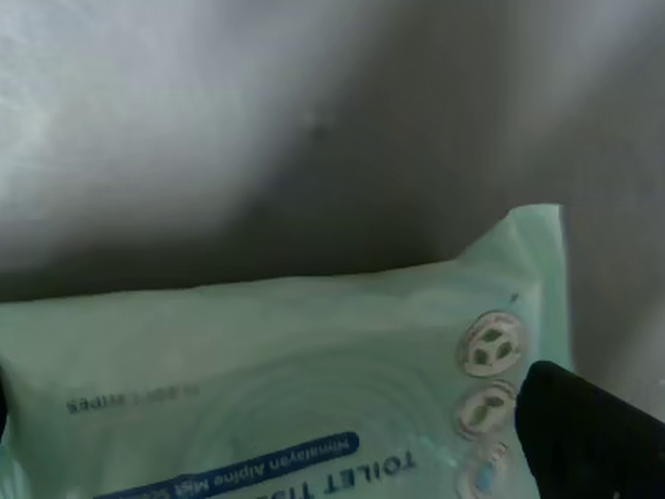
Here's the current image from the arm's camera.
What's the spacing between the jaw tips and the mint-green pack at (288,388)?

7 millimetres

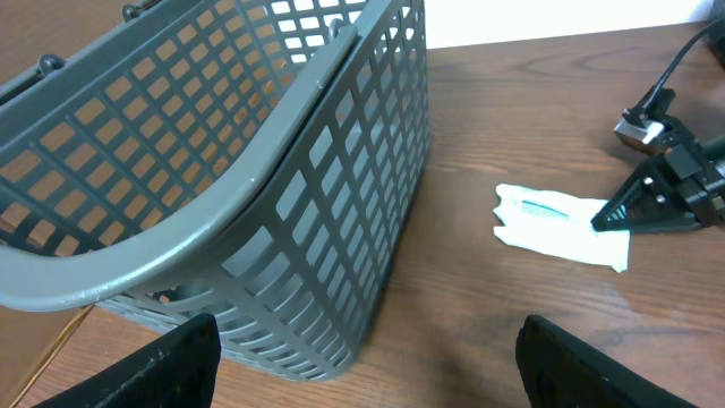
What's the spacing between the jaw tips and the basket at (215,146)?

430 millimetres

